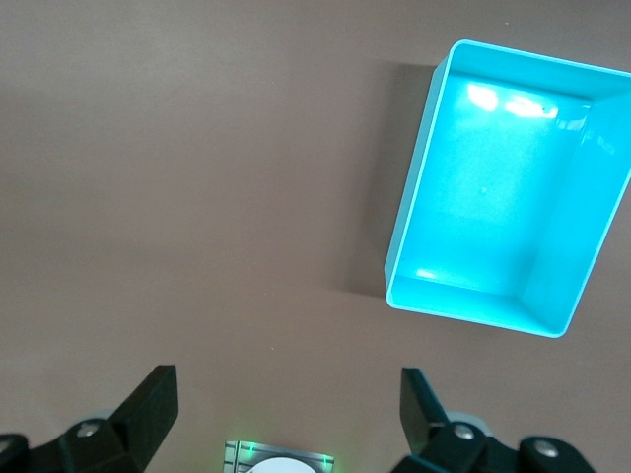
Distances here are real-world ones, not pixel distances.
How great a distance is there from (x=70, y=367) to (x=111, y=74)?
0.486 metres

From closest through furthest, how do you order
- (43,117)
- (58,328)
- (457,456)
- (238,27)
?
(457,456)
(238,27)
(43,117)
(58,328)

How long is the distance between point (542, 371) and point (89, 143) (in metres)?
0.793

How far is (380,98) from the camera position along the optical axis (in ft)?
1.719

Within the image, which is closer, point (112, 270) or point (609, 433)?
point (112, 270)

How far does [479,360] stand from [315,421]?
0.298 m

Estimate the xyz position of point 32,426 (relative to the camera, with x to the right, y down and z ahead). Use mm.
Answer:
(-515, 339, 682)

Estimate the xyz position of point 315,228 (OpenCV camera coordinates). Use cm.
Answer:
(-0.4, -1.5, 57.4)

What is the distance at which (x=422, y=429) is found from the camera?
118mm

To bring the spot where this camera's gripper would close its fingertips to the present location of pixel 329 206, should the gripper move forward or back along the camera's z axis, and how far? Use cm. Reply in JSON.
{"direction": "forward", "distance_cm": 40.1}

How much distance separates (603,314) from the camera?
0.595 m

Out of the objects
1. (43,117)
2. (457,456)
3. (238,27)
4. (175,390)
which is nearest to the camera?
(457,456)

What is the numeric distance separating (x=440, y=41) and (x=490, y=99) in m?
0.103

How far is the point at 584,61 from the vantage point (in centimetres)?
50.5

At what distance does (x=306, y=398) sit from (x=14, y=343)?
503mm

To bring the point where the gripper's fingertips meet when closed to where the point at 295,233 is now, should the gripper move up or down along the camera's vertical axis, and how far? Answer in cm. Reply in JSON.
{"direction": "up", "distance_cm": 6.7}

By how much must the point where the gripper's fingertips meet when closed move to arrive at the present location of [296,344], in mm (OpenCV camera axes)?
(-25, 114, 460)

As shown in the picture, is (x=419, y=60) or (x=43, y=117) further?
(x=43, y=117)

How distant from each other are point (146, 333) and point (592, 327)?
72.1 cm

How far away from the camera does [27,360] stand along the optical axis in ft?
2.123

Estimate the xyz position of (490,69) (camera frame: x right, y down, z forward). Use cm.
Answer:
(22.1, -21.6, 48.4)

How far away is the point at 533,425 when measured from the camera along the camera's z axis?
65.1 centimetres

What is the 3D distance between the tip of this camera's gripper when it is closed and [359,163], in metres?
0.424

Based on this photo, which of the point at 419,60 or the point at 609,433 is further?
the point at 609,433

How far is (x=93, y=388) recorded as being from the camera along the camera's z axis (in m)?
0.659

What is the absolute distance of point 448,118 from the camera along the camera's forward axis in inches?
20.78

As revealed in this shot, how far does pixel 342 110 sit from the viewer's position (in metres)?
0.529
